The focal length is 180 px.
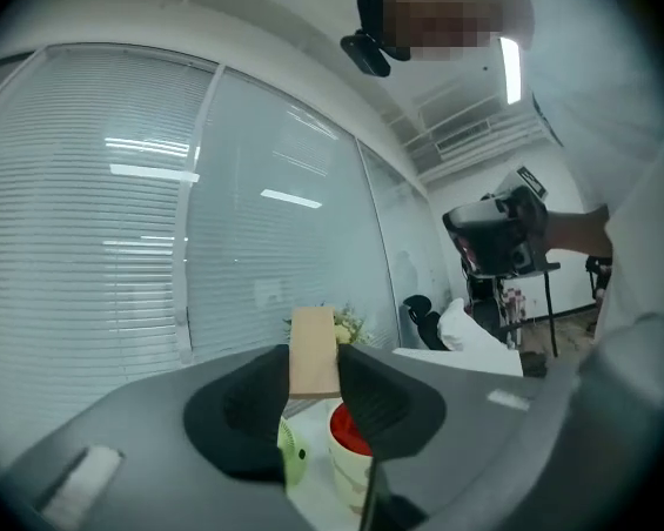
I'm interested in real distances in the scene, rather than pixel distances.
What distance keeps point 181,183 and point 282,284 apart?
17.53 inches

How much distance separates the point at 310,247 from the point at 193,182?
0.465 metres

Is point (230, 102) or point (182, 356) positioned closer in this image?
point (182, 356)

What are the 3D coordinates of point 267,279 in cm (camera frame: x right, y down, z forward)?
(-20.4, 4.4, 53.6)

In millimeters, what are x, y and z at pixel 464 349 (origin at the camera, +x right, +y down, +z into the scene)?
(773, 488, 858)

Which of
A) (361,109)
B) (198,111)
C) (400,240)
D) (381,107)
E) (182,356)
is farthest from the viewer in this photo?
(381,107)

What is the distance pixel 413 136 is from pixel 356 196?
232.2cm

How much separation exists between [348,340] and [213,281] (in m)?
0.398

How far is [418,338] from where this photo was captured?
4.204 ft

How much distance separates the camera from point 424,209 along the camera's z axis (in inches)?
90.94

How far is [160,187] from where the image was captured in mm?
337

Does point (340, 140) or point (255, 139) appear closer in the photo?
point (255, 139)

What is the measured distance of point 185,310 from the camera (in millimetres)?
347

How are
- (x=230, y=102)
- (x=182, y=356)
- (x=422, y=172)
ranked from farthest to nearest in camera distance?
(x=422, y=172) → (x=230, y=102) → (x=182, y=356)

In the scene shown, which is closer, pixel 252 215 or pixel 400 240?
pixel 252 215

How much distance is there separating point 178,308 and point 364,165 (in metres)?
1.372

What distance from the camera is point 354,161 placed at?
1112 millimetres

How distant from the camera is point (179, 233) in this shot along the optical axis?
0.364 meters

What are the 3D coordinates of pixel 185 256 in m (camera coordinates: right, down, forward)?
(-0.377, -0.020, 0.370)

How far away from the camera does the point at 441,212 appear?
2663mm

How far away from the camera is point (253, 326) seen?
0.476 m

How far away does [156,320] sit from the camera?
0.979ft

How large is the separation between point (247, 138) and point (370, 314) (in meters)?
0.976
